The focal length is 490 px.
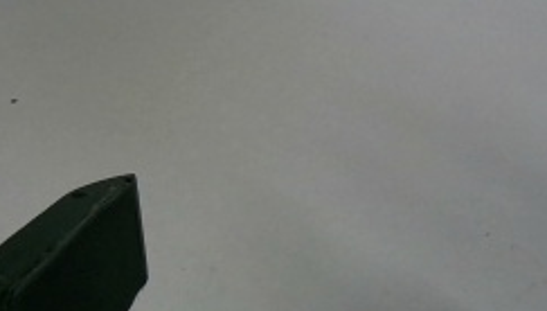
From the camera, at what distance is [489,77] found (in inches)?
7.15

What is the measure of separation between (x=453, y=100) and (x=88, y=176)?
13.4 cm

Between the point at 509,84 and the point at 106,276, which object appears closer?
the point at 106,276

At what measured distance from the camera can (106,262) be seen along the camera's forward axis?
3.28 inches

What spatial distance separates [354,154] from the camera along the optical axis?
0.168m

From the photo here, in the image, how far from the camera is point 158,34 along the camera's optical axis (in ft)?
0.731

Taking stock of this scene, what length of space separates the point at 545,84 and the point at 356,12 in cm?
8.6

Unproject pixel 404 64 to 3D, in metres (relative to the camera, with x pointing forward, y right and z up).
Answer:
(0.192, 0.053, 0.037)

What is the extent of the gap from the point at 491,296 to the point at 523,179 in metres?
0.044

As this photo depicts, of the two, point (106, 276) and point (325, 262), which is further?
point (325, 262)

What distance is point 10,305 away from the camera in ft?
0.203

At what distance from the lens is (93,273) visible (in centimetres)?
7.9

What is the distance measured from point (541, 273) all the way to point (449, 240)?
0.089ft

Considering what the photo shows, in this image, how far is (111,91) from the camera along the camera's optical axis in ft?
0.667

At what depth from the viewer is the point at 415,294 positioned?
134 millimetres

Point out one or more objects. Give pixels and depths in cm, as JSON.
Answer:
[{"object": "bare sheet", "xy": [354, 93], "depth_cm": 18.6}]

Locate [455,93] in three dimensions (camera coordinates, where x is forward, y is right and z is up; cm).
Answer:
(17.9, 6.9, 2.3)
